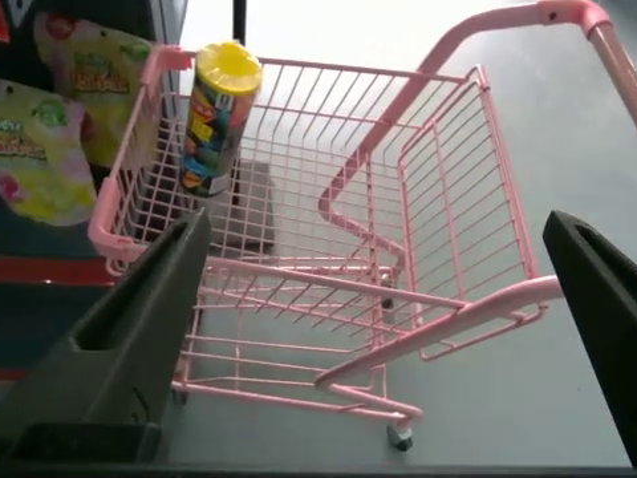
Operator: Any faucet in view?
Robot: no
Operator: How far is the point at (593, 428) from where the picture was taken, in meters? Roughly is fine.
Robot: Measured from the camera, the point at (593, 428) is 1.16 meters away.
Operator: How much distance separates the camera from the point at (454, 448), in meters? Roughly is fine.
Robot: The scene depth at the point at (454, 448) is 1.07 meters.
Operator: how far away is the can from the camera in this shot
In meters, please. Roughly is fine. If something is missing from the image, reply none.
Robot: The depth of the can is 0.48 meters.
